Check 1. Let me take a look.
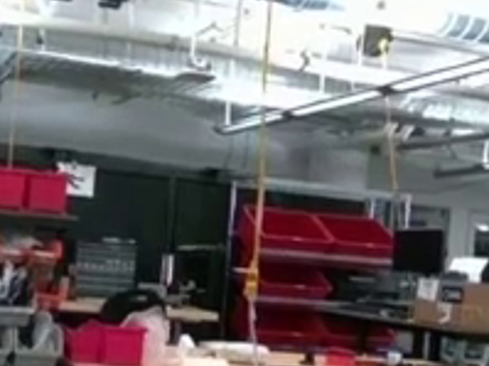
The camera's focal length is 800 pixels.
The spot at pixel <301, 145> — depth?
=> 5.54 metres
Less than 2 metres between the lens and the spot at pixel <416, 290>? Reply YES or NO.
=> NO
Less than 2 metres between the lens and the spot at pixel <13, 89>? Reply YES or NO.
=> NO
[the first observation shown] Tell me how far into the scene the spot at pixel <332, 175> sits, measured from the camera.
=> 5.57 metres
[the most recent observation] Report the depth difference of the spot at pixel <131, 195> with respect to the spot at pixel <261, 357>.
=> 1.62 metres
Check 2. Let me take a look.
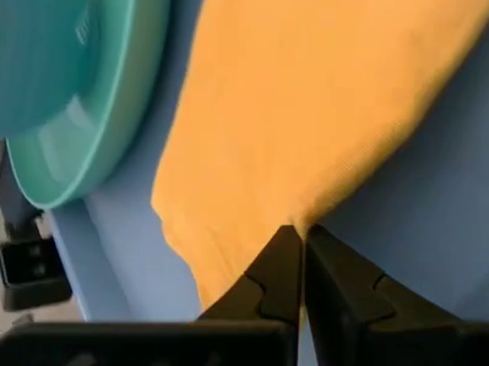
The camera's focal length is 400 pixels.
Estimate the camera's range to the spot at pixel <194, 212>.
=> 0.18 metres
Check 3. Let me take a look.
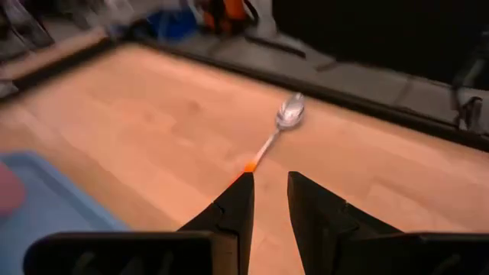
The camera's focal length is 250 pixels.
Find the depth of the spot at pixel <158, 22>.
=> 2.41 metres
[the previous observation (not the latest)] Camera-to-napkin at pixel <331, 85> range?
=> 0.13 metres
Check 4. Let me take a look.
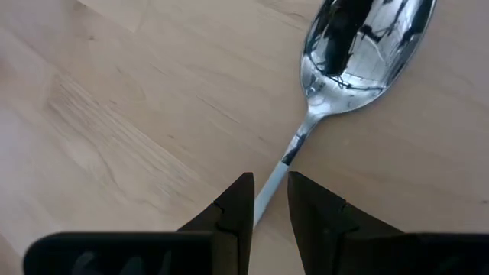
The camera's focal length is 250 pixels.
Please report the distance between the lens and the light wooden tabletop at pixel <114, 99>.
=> 0.16 metres
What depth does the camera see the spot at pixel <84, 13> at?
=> 0.16 metres
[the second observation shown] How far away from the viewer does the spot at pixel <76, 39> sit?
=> 0.24 metres
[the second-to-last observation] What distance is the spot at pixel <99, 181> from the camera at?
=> 0.34 metres
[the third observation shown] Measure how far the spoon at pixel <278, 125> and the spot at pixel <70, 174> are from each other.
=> 0.32 metres
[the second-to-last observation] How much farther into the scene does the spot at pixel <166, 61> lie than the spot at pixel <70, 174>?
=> 0.22 metres
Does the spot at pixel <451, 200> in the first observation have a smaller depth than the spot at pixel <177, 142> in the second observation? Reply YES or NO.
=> NO
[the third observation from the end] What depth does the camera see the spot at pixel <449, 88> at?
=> 0.10 metres
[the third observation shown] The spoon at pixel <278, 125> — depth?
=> 0.40 metres
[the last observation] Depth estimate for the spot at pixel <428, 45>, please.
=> 0.10 metres
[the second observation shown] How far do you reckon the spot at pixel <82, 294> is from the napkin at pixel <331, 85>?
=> 0.20 metres
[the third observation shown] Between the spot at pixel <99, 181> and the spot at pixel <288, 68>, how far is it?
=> 1.88 metres
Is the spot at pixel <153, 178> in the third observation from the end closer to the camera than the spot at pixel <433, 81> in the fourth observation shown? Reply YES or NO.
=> NO
